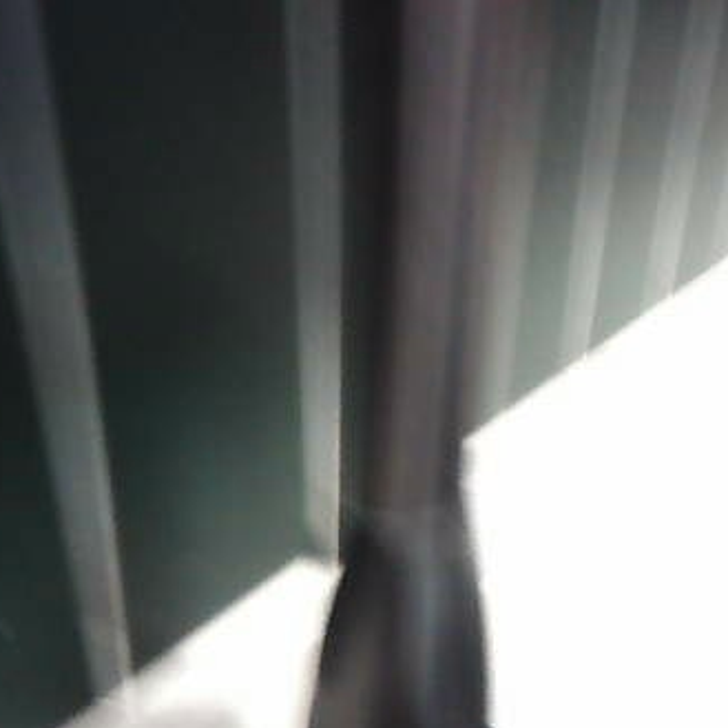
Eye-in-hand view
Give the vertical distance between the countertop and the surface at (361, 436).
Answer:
Approx. 16.3 centimeters
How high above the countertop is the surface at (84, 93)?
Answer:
Approx. 20.3 centimeters
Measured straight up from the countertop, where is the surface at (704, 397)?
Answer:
Approx. 0.0 centimeters
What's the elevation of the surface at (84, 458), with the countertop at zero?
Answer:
Approx. 12.9 centimeters
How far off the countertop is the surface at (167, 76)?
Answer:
Approx. 20.3 centimeters
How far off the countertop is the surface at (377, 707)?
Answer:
Approx. 11.1 centimeters
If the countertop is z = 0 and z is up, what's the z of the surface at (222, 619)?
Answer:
Approx. 5.8 centimeters
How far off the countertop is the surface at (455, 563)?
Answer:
Approx. 13.8 centimeters
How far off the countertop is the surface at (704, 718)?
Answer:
Approx. 0.0 centimeters
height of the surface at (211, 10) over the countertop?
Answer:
Approx. 21.4 centimeters
